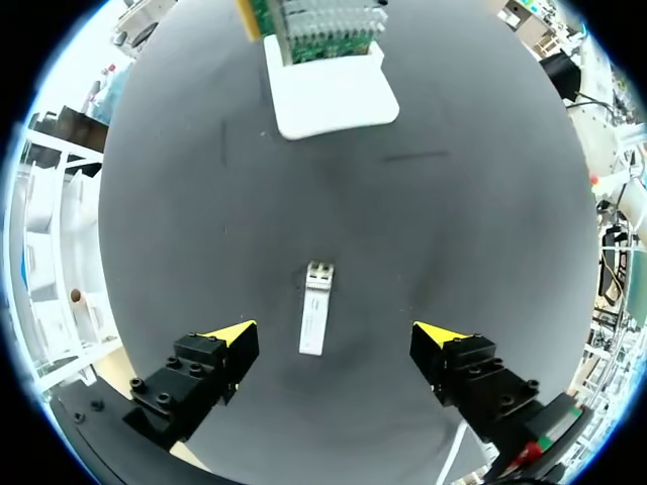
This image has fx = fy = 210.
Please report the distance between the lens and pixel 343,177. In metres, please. 0.125
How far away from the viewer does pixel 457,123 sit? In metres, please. 0.124
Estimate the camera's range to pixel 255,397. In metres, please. 0.128
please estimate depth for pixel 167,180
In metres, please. 0.122
